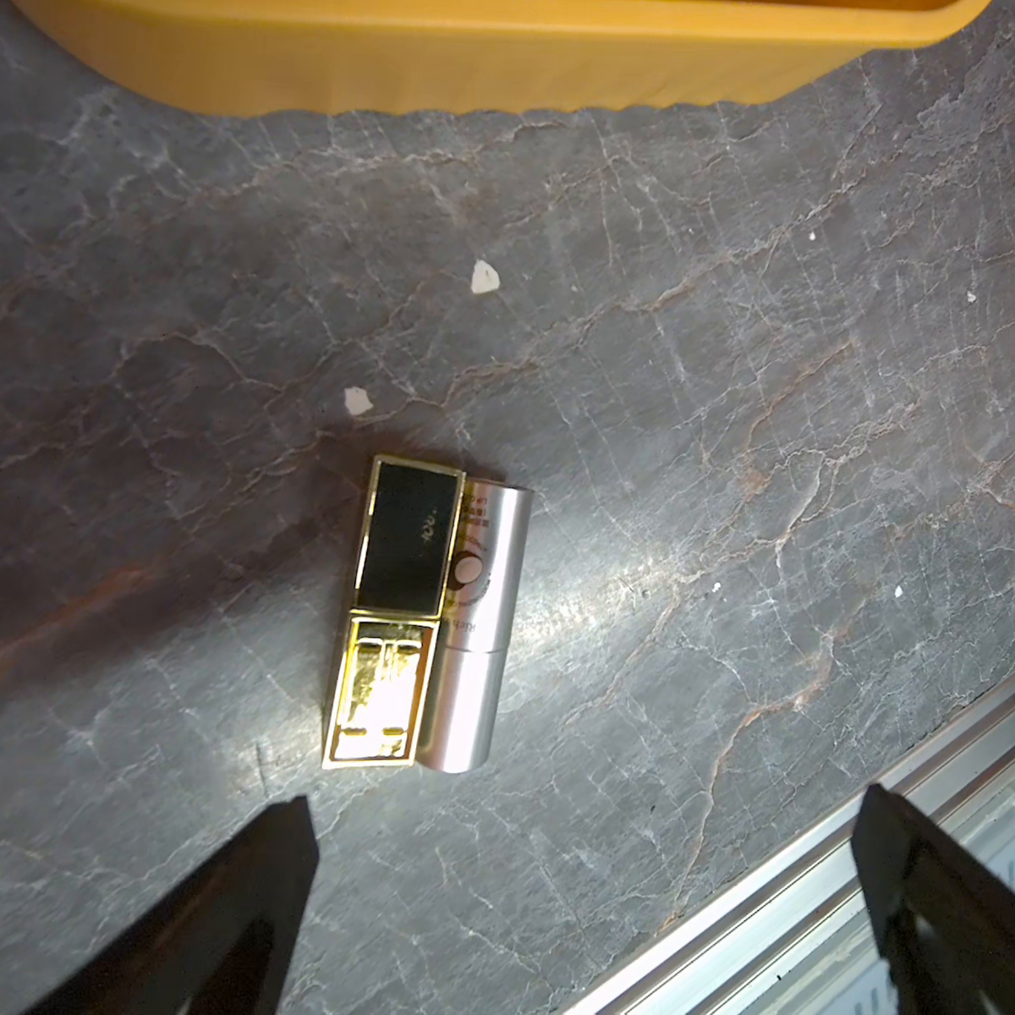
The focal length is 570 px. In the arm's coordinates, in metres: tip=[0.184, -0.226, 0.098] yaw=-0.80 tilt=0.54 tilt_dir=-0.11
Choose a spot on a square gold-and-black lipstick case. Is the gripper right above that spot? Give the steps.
Square gold-and-black lipstick case: at (414, 491)
Spot straight below the gripper: (480, 668)
Offset right in the picture ≈ -0.015 m
Offset up in the picture ≈ 0.046 m
Picture right, in the arm's axes = (cos(yaw), sin(yaw)) = (cos(-0.80), sin(-0.80)) = (0.697, -0.717)
Picture up, in the arm's axes = (-sin(yaw), cos(yaw)) = (0.717, 0.697)
Move = offset right * picture right + offset up * picture up = -0.015 * (0.697, -0.717) + 0.046 * (0.717, 0.697) = (0.023, 0.043) m
Goal = tip + move = (0.184, -0.226) + (0.023, 0.043) = (0.207, -0.183) m
Length of the move = sqrt(0.023^2 + 0.043^2) = 0.049 m
Lined up (within 0.02 m)? 0.049 >= 0.02, so no
